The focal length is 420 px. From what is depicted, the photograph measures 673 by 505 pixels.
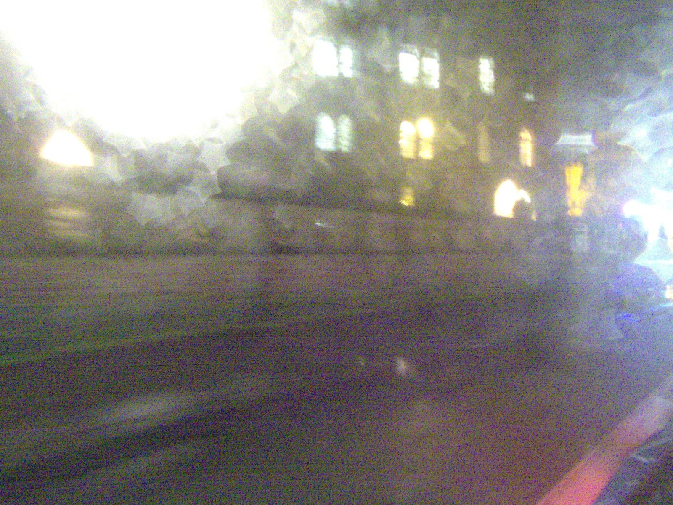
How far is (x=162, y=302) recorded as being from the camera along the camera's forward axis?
577 centimetres

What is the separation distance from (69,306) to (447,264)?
8512 millimetres

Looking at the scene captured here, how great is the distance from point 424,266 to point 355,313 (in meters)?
2.80

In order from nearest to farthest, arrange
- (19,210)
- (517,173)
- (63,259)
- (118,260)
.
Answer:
(19,210), (63,259), (118,260), (517,173)

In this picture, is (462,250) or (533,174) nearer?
(462,250)

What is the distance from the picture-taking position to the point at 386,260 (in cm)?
909

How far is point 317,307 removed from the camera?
7.74m

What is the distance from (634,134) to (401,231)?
132ft

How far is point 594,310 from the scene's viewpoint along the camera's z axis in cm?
1068

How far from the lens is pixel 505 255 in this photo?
13098 millimetres

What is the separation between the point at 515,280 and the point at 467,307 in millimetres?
4887

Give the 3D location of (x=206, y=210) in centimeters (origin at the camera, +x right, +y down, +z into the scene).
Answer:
(-199, -62, 627)

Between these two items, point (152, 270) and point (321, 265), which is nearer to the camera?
point (152, 270)

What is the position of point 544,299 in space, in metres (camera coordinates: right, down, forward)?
(5.45, 1.20, 11.41)

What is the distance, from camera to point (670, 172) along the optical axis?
1892 inches

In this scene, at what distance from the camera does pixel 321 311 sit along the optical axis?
25.6 ft

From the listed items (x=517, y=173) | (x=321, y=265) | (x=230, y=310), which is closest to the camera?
(x=230, y=310)

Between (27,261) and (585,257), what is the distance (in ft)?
96.4

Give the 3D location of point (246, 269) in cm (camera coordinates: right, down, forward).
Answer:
(-146, 26, 666)

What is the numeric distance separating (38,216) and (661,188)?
55.2 m

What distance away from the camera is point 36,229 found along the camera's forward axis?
4809 millimetres

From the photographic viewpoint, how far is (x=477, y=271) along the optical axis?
38.5 ft
